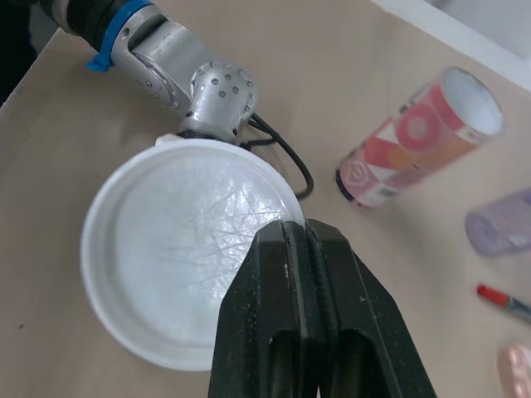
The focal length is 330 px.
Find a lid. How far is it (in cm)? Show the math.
Position in the image: (174, 220)
Endpoints: (116, 338), (239, 149)
Apparent size = √((239 - 116)² + (338 - 149)²) = 225 px
Actual size ≈ 7.2 cm
Distance = focal length × actual size / apparent size = 330 × 7.2 / 225 = 10.6 cm
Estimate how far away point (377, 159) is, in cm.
30.4
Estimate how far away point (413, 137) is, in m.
0.267
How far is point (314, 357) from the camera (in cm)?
5.8
